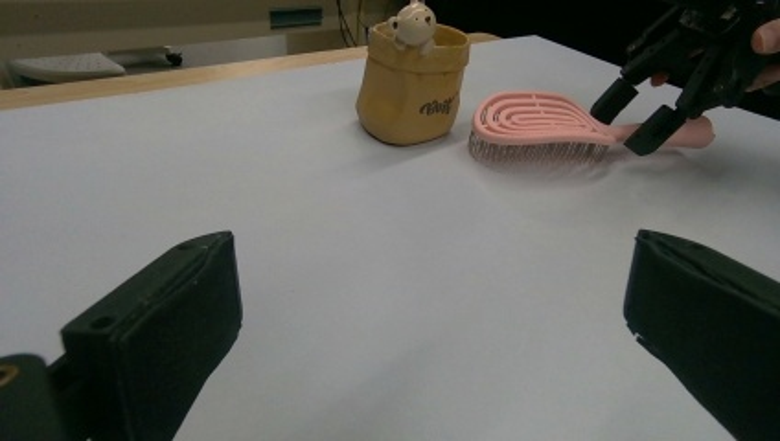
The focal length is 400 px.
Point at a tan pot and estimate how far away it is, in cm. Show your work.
Pixel: (407, 105)
Endpoints: (365, 74), (459, 92)
Span in the image = sqrt((459 - 365)^2 + (92 - 74)^2) = 96 px
Physical span ≈ 7.5 cm
Distance = focal length * physical span / span in the image = 400 * 7.5 / 96 = 31.2 cm
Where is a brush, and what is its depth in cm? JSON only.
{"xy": [532, 127], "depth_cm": 30.5}
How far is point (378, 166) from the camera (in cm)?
29.6
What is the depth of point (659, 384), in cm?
18.0
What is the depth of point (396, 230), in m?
0.24
